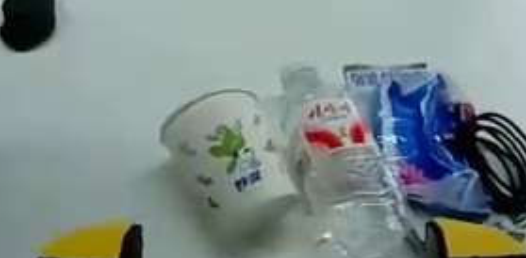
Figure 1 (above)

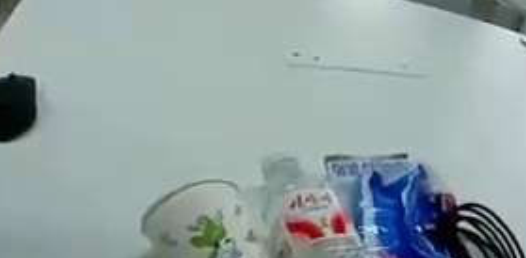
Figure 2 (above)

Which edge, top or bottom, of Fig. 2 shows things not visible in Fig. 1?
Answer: Top.
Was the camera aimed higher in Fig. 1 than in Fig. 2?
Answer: No.
